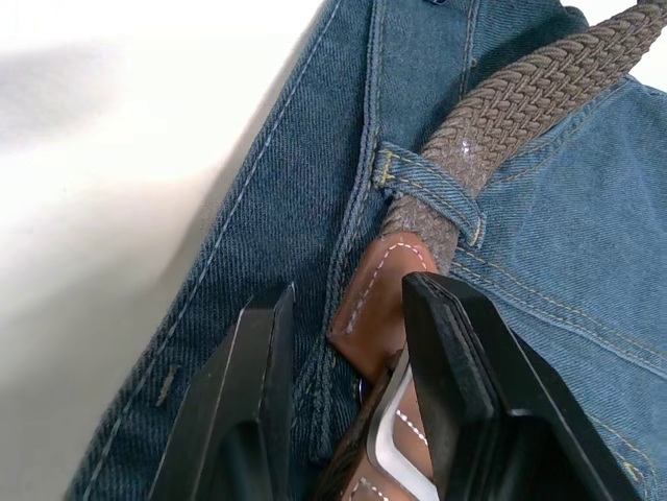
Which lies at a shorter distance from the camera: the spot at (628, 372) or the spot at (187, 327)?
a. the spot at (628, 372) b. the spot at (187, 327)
b
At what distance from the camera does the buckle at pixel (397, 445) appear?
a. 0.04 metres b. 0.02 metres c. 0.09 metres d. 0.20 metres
c
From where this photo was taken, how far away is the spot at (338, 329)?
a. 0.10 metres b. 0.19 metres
a
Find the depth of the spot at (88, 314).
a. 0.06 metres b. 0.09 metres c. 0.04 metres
b
